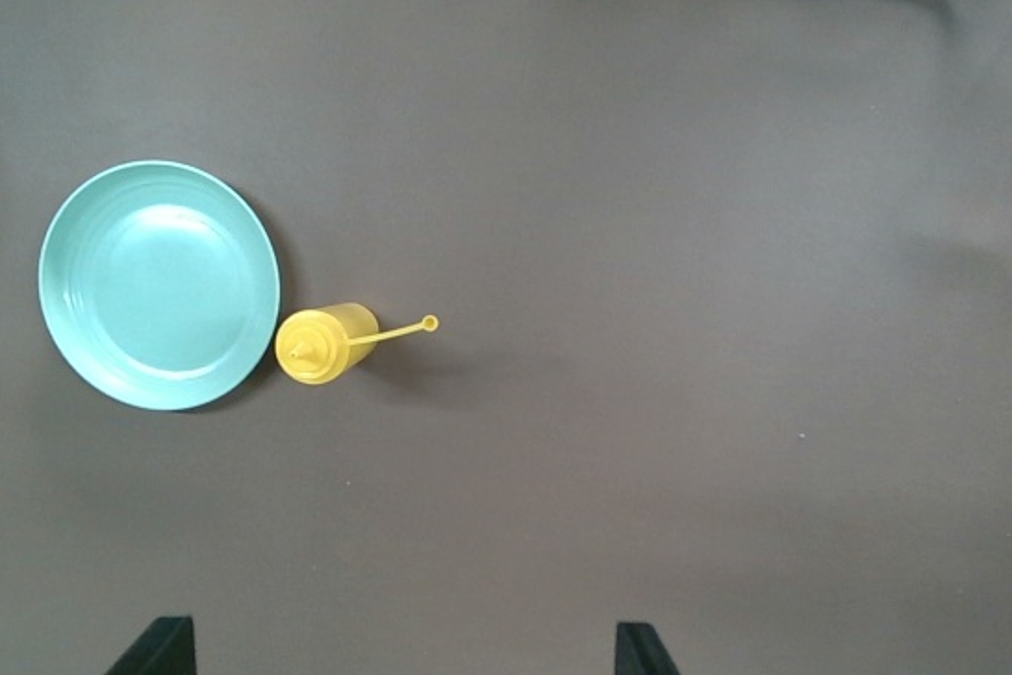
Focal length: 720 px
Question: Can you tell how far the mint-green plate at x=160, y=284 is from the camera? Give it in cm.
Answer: around 59.2cm

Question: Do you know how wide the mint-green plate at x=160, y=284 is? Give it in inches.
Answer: around 7.7in

